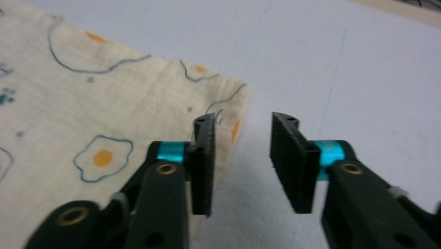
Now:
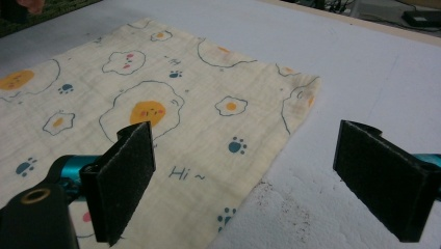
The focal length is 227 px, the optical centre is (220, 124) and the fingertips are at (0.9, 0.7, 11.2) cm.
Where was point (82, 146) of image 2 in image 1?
out of view
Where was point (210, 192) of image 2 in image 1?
out of view
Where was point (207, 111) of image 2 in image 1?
[58, 176]
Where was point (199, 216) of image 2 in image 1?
out of view
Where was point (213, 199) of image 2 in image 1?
out of view
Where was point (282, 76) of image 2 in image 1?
[191, 82]
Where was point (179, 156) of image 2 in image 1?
out of view
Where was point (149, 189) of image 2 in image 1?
out of view
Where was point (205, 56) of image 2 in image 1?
[63, 53]
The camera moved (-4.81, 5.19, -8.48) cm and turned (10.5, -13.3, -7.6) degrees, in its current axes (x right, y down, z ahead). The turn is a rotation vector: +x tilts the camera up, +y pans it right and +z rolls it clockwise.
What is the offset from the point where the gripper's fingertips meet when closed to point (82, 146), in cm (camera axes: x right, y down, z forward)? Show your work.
Match in image 1: out of view, so can't triangulate
Depth ≈ 18.9 cm
Right of the camera = (x - centre x) · depth / focal length = (82 - 220) · 18.9 / 227 = -11.5 cm
Down from the camera = (y - centre y) · depth / focal length = (146 - 124) · 18.9 / 227 = 1.8 cm
From the fingertips = (right, down, depth) - fingertips = (-11.5, 1.8, 18.9) - (0.9, 0.7, 11.2) = (-12.4, 1.1, 7.7) cm
Is that point where the fingertips would close? no
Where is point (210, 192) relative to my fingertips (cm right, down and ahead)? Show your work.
Match in image 1: out of view, so can't triangulate
Depth ≈ 15.8 cm
Right of the camera = (x - centre x) · depth / focal length = (210 - 220) · 15.8 / 227 = -0.7 cm
Down from the camera = (y - centre y) · depth / focal length = (192 - 124) · 15.8 / 227 = 4.7 cm
From the fingertips = (right, down, depth) - fingertips = (-0.7, 4.7, 15.8) - (0.9, 0.7, 11.2) = (-1.6, 4.0, 4.6) cm
Is that point where the fingertips would close? no
